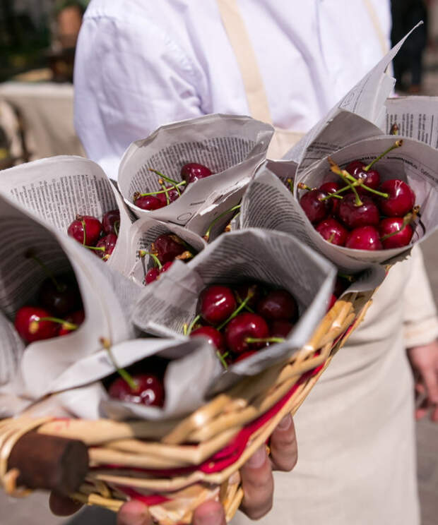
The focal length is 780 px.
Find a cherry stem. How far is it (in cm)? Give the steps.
Position in the image: (117, 367)
Edges: (100, 338), (135, 390)
Span in pixels = √((135 − 100)² + (390 − 338)²) = 63 px
Real span ≈ 3.4 cm
Depth = focal length × real span ÷ span in pixels = 780 × 3.4 ÷ 63 = 42.1 cm
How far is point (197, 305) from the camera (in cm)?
50.2
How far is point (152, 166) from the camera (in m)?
0.56
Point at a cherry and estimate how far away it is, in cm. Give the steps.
Position in the image: (140, 391)
Edges: (109, 388), (164, 391)
Span in pixels = √((164 − 109)² + (391 − 388)²) = 55 px
Real span ≈ 3.1 cm
Depth = focal length × real span ÷ span in pixels = 780 × 3.1 ÷ 55 = 44.0 cm
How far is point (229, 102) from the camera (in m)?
0.62
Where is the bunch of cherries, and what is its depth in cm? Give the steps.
Position in the image: (362, 208)
Edges: (299, 200), (417, 214)
Span in pixels = √((417 − 299)² + (214 − 200)²) = 119 px
Real span ≈ 7.7 cm
Depth = focal length × real span ÷ span in pixels = 780 × 7.7 ÷ 119 = 50.5 cm
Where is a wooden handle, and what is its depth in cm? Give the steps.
Position in the image: (49, 462)
Edges: (9, 455), (87, 469)
Span in pixels = √((87 − 9)² + (469 − 455)²) = 79 px
Real span ≈ 4.1 cm
Depth = focal length × real span ÷ span in pixels = 780 × 4.1 ÷ 79 = 40.5 cm
